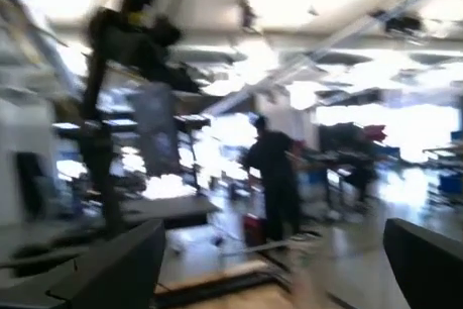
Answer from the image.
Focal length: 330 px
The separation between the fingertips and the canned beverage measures 0.437 m.
